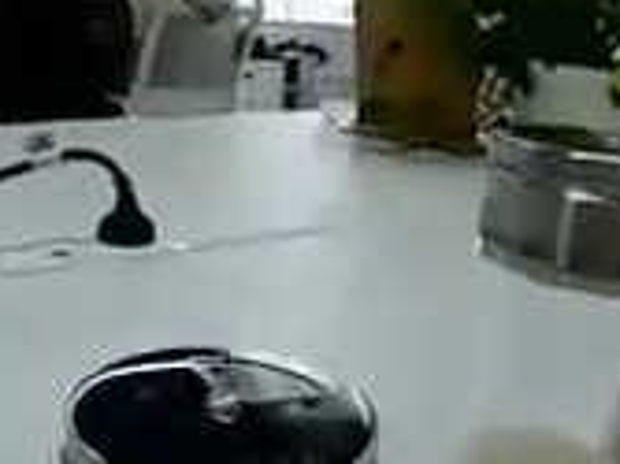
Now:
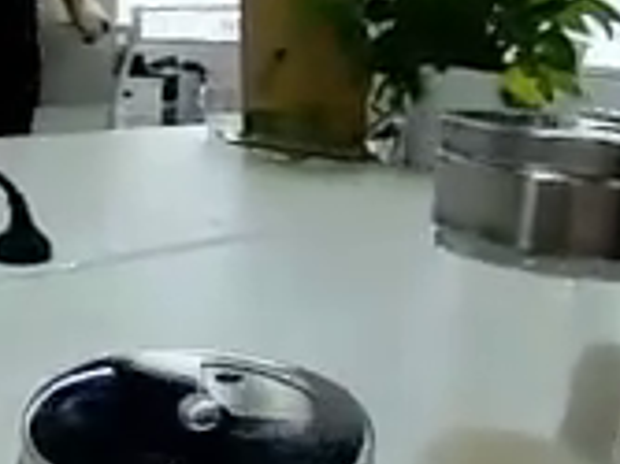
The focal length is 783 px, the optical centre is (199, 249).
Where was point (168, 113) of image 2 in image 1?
[289, 96]
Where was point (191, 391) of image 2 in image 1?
[217, 386]
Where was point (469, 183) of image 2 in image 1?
[512, 200]
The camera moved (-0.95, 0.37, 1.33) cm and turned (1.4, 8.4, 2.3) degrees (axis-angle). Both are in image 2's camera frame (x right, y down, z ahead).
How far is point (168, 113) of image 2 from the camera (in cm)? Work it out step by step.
In image 1: (289, 96)
Lens distortion: small
Without the rotation = (289, 96) rotated by (-1.4, -8.4, -2.3) degrees = (168, 115)
Shift in y = 115 - 113 = 2 px, too small to triangulate
Estimated depth ~ 332.1 cm
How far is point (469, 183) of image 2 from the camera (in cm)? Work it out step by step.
In image 1: (512, 200)
Lens distortion: too large to triangulate
Estimated depth ~ 13.6 cm
